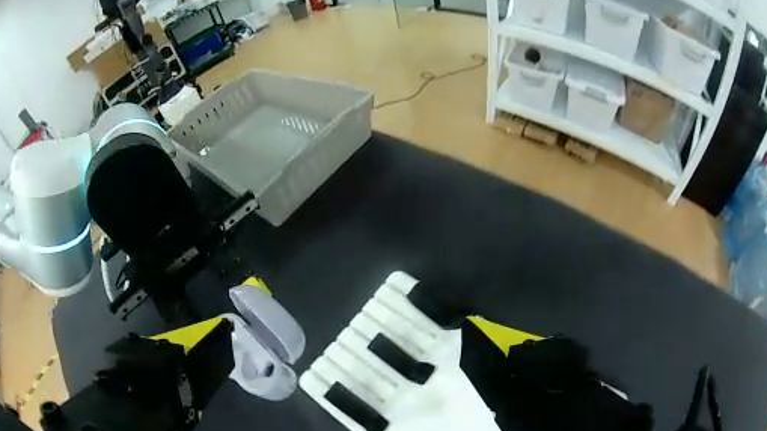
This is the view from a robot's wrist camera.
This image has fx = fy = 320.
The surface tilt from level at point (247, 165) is 3 degrees.
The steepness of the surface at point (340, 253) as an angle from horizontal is 0 degrees.
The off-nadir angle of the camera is 40 degrees.
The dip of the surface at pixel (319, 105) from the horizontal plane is 80 degrees.
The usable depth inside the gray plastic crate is 79 millimetres.
